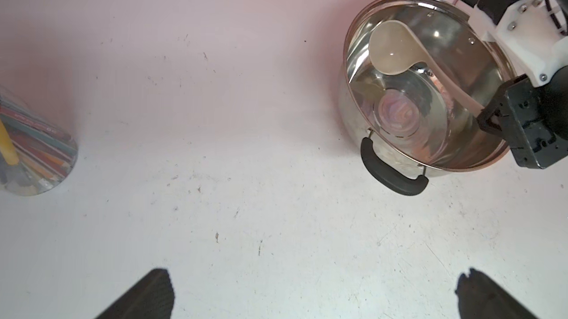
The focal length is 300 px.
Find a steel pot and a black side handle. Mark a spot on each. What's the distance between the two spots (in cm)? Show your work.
Steel pot: at (418, 135), depth ≈ 49.7 cm
Black side handle: at (400, 184), depth ≈ 32.7 cm
Gap across the image ≈ 8.7 cm
Depth gap = 49.7 − 32.7 = 17.0 cm
Distance = √(gap across the image² + depth gap²) = √(8.7² + 17.0²) = 19.1 cm
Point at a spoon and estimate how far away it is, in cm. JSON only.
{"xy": [397, 44], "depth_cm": 49.8}
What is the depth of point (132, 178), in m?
0.391
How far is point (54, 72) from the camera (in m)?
0.426
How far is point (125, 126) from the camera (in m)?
0.415
